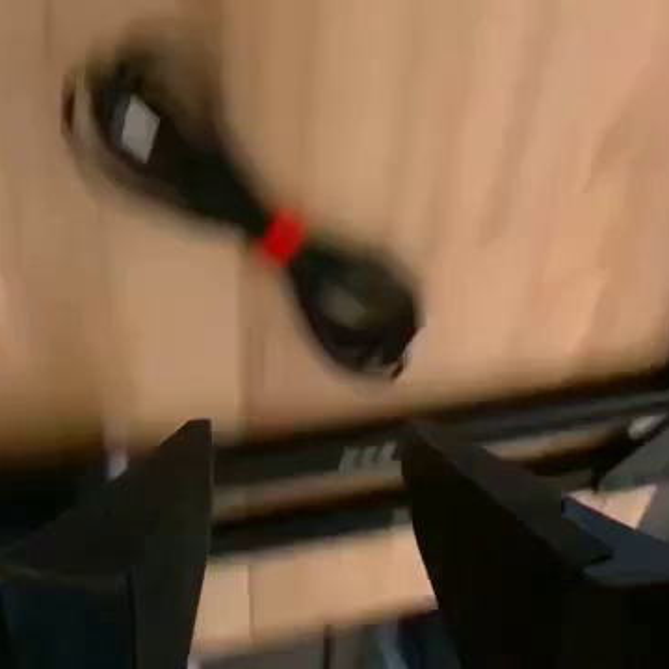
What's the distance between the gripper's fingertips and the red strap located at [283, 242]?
15.4 cm.
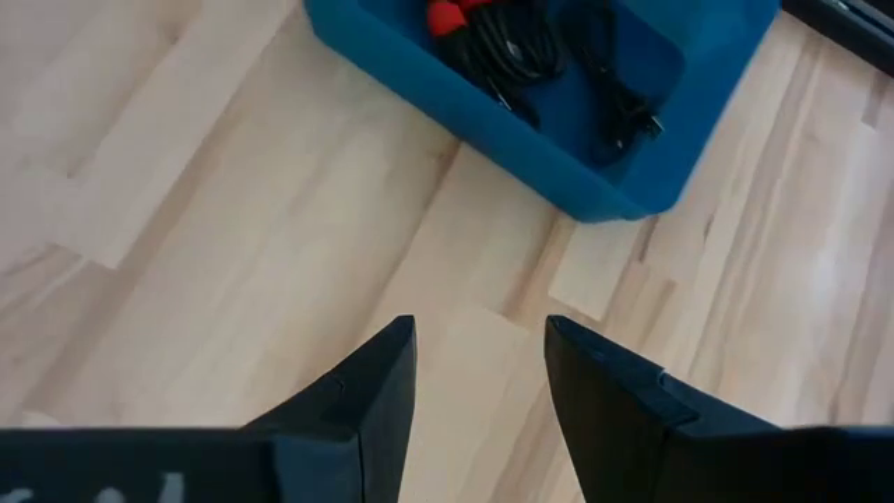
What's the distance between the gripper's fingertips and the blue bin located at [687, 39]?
34.0 cm.
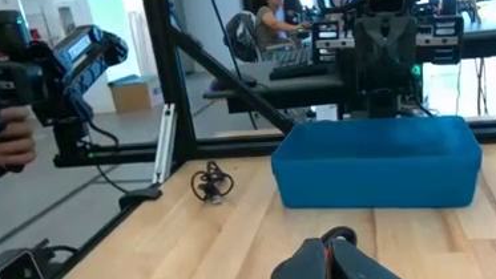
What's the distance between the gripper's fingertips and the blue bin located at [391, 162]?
39.3 cm.
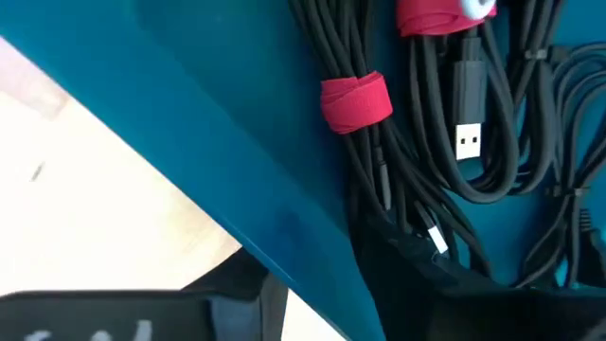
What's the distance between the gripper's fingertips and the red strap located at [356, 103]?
4.3 cm.
